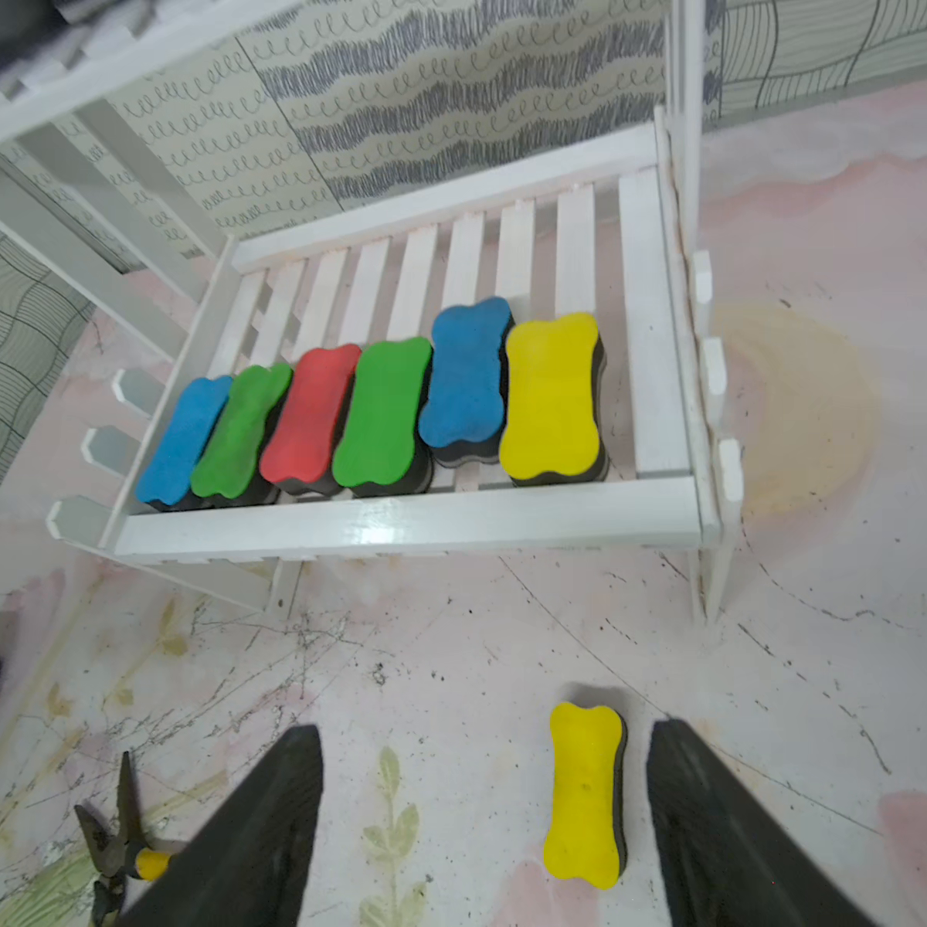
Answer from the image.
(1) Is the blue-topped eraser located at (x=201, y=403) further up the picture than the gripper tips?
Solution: Yes
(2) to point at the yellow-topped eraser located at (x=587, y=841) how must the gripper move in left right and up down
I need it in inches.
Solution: 2.0 inches right, 6.8 inches down
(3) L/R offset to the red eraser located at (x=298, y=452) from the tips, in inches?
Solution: 3.3 inches left
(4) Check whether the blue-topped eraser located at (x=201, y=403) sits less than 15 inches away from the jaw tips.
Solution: Yes
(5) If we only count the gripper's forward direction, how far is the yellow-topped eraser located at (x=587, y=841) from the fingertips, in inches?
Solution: 3.2 inches
